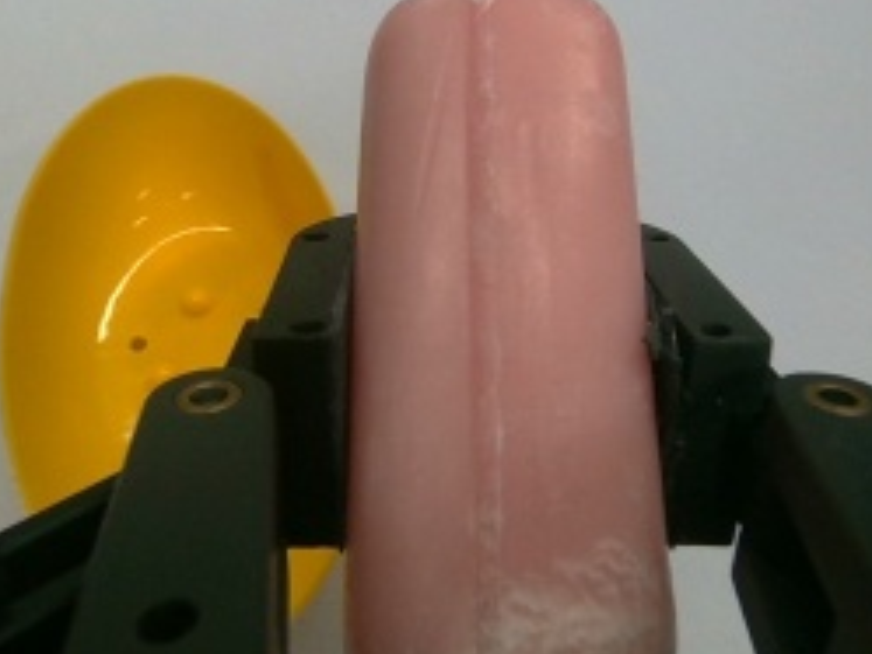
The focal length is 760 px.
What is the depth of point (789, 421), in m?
0.071
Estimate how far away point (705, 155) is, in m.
0.262
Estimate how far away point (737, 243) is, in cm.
24.7
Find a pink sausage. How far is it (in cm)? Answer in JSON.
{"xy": [502, 351], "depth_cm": 7.9}
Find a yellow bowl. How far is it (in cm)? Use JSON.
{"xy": [141, 281], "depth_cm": 18.8}
